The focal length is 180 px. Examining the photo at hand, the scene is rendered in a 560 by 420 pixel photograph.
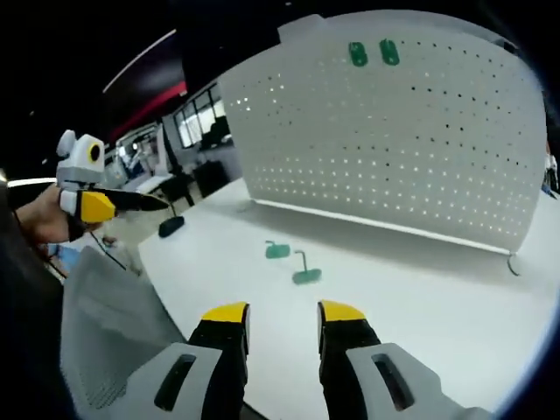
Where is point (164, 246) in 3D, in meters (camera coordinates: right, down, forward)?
(-0.327, 0.083, 0.433)

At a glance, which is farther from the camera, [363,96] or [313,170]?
[313,170]

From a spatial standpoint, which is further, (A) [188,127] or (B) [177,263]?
(A) [188,127]

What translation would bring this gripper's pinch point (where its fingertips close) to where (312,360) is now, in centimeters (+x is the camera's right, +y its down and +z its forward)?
(2.2, 11.0, 3.4)

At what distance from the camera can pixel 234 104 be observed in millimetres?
377

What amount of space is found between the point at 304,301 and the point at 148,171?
4.824 metres

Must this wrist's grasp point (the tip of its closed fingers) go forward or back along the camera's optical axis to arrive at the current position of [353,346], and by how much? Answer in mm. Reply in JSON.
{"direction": "back", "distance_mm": 71}

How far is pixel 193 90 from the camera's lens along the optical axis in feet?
13.254

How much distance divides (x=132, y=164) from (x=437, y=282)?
5164mm

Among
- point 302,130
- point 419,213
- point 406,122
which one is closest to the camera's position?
point 406,122

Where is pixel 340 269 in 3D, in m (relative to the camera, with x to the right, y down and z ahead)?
(0.090, 0.084, 0.273)

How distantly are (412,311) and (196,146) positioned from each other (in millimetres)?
5546

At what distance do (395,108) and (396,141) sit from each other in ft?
0.173

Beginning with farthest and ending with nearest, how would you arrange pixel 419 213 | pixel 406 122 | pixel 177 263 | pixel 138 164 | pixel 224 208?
pixel 138 164 → pixel 224 208 → pixel 177 263 → pixel 419 213 → pixel 406 122

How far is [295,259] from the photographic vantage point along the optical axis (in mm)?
315

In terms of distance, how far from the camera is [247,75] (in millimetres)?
312

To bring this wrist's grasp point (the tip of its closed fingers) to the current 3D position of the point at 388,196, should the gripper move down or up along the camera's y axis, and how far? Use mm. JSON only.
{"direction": "up", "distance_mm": 91}

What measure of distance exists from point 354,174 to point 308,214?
0.494 ft

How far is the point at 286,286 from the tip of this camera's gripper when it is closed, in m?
0.150

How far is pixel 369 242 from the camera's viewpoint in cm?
30.7

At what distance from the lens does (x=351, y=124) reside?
265 mm

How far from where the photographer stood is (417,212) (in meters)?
0.268

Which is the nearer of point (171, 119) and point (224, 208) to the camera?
point (224, 208)

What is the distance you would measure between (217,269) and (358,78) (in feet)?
1.356

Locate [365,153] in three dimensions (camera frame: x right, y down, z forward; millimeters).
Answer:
(138, -106, 279)

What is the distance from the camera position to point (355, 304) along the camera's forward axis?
215 millimetres

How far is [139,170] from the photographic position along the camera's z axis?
340.2 cm
